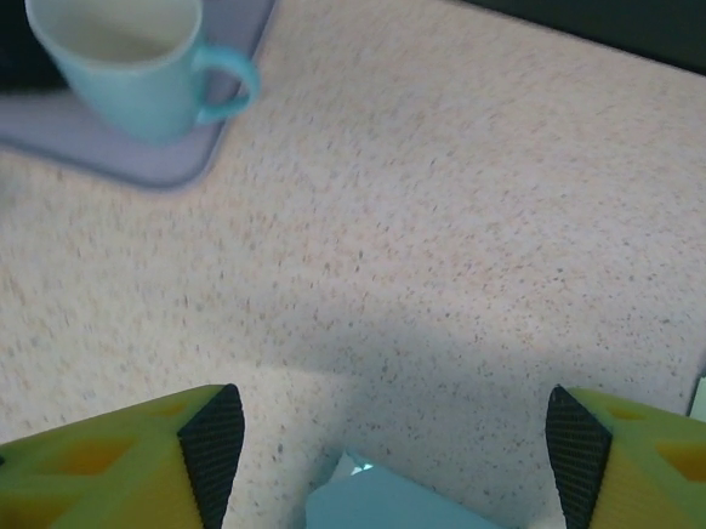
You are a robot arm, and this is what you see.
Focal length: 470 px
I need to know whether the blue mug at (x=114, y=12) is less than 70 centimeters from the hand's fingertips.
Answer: Yes
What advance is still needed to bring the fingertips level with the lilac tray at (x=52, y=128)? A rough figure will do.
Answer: 24 centimeters
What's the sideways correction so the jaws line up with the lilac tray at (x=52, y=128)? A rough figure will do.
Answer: Left: 23 centimeters
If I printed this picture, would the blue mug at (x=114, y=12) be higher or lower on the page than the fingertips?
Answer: Higher
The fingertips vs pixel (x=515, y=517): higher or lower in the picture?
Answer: Higher
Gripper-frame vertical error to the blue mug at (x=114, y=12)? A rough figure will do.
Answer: Up: 7 centimeters
